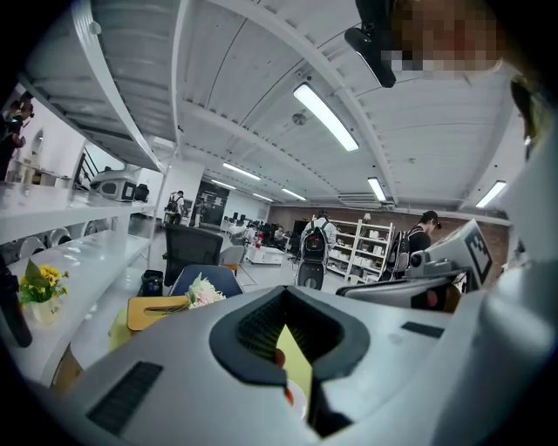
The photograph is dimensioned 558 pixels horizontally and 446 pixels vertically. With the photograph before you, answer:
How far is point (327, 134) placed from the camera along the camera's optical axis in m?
1.999

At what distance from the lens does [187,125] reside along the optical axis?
89.51 inches

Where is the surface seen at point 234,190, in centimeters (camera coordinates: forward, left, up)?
(499.0, 180.6, 124.7)

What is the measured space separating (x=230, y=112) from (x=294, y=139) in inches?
51.95

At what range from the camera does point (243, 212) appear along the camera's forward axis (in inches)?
195.39

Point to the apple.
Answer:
(280, 357)

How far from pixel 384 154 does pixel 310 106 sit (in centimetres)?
174.4

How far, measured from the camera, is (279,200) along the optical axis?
5.186 m

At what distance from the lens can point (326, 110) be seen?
1.158 m

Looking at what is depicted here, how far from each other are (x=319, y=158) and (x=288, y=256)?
3.593 meters

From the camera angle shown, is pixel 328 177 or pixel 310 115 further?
pixel 328 177

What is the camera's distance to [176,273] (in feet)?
3.108

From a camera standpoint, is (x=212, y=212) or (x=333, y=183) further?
(x=212, y=212)

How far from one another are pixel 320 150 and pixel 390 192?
97.63 inches

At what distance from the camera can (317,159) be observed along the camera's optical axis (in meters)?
2.893

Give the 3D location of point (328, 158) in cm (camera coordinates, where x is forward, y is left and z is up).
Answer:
(270.5, -107.9, 143.9)

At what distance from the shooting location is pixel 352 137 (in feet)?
4.783
